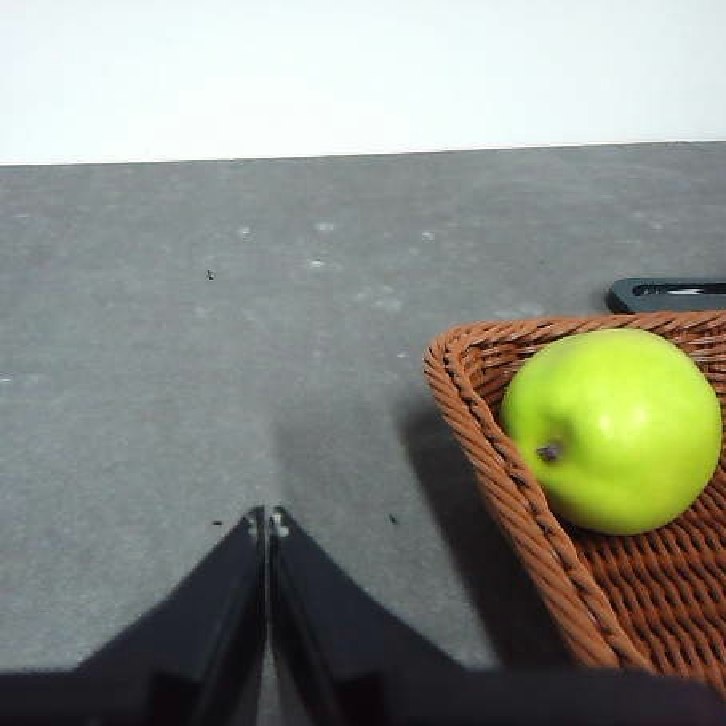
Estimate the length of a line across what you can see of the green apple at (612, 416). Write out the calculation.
Actual span ≈ 7.1 cm
Edges: (559, 339), (680, 514)
Span in pixels = √((680 − 559)² + (514 − 339)²) = 213 px
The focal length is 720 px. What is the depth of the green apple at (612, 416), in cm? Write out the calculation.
Depth = focal length × actual span / span in pixels = 720 × 7.1 / 213 = 24.0 cm
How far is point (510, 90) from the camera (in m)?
0.730
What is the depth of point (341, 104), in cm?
72.0
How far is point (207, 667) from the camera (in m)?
0.079
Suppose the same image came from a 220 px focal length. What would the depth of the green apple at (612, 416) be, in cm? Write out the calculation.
Depth = focal length × actual span / span in pixels = 220 × 7.1 / 213 = 7.3 cm
